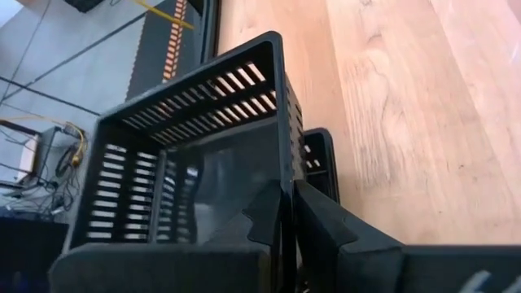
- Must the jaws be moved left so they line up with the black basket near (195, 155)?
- Yep.
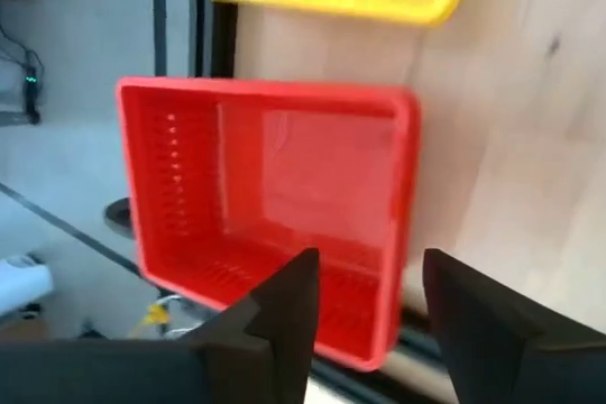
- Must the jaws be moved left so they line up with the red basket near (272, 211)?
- Yep.
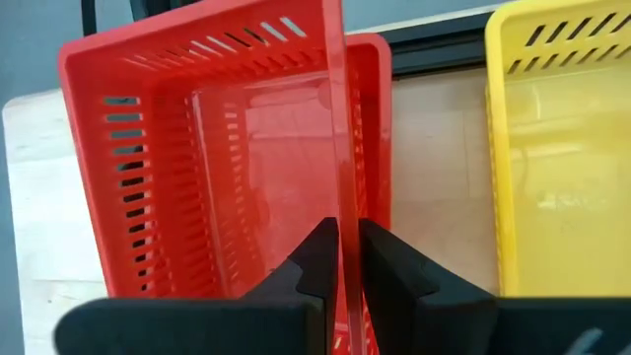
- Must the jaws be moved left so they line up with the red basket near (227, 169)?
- Yep.
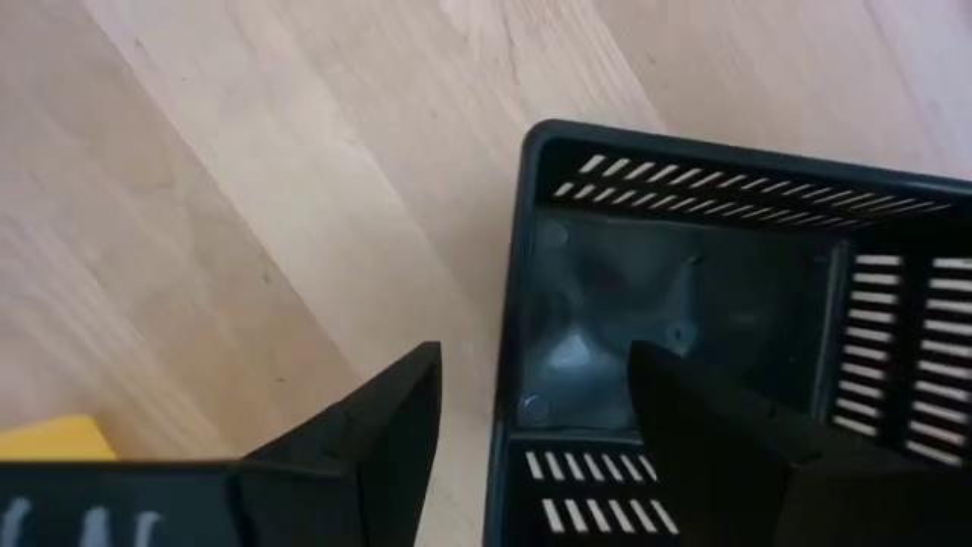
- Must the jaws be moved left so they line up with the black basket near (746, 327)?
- Nope.
